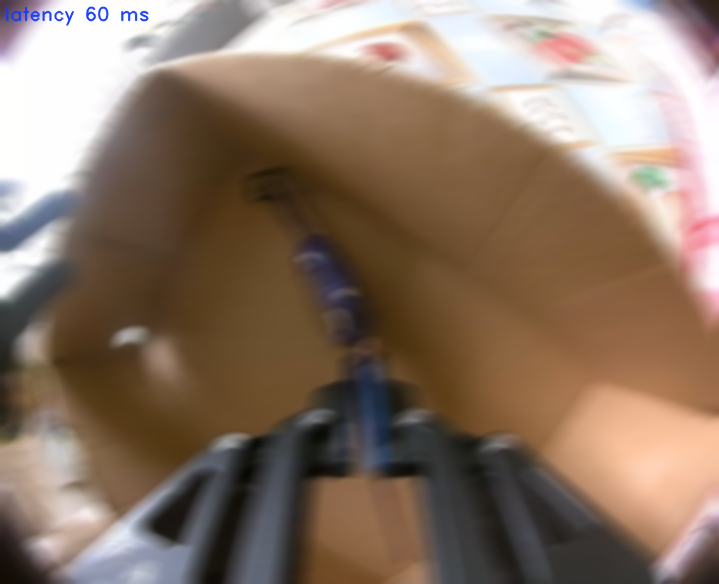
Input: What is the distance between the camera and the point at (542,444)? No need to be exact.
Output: Depth: 13cm.
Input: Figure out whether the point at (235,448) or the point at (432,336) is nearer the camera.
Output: The point at (235,448) is nearer the lens.
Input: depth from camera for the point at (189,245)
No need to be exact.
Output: It's 20cm away.
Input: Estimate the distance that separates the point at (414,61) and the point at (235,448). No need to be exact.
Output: About 30cm apart.
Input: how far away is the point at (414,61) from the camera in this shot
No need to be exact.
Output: About 18cm.
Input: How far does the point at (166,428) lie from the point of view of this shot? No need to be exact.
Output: It's 19cm away.
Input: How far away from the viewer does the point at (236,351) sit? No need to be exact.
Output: Roughly 18cm from the viewpoint.
